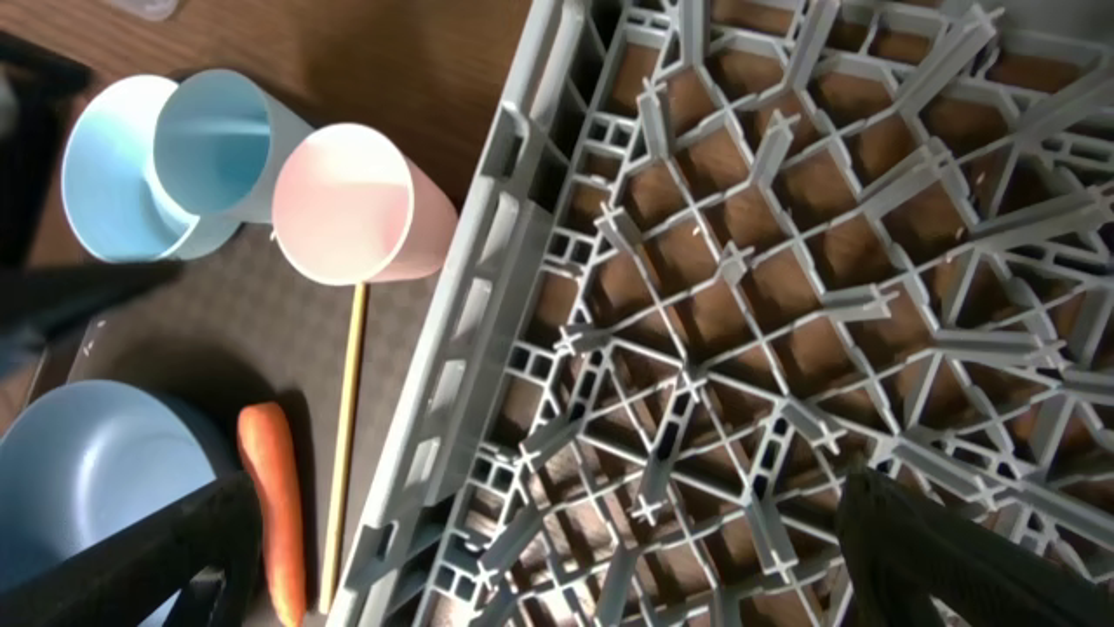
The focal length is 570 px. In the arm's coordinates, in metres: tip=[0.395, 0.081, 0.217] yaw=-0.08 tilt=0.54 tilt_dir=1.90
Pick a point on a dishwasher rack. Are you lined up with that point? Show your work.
Dishwasher rack: pixel (785, 262)
Spot straight below the gripper: (647, 400)
Offset right in the picture ≈ 0.071 m
Offset up in the picture ≈ 0.074 m
Picture right, in the arm's axes = (cos(yaw), sin(yaw)) = (cos(-0.08), sin(-0.08)) = (0.997, -0.080)
Picture up, in the arm's axes = (-sin(yaw), cos(yaw)) = (0.080, 0.997)
Move = offset right × picture right + offset up × picture up = 0.071 × (0.997, -0.080) + 0.074 × (0.080, 0.997) = (0.077, 0.068) m
Goal = tip + move = (0.395, 0.081) + (0.077, 0.068) = (0.472, 0.149) m
Distance to move = √(0.077² + 0.068²) = 0.103 m
Lined up (within 0.02 m)? 0.103 ≥ 0.02, so no
